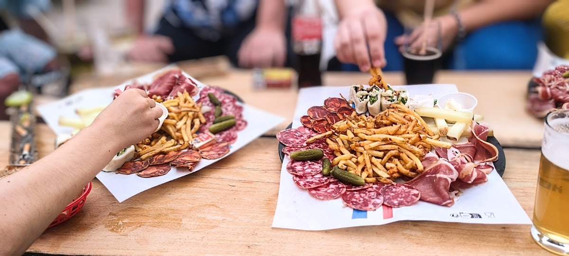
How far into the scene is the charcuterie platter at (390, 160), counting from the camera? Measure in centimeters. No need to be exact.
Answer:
That's 83 cm.
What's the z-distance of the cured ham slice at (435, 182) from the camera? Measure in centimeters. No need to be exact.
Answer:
78 cm from the camera.
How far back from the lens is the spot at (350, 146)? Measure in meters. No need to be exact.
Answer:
0.85 m.
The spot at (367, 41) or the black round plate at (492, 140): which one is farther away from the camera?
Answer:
I think the spot at (367, 41).
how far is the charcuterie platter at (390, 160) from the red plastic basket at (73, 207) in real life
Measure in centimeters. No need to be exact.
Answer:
Looks like 43 cm.
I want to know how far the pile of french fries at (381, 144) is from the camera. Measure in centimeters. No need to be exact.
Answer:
Its depth is about 83 cm.
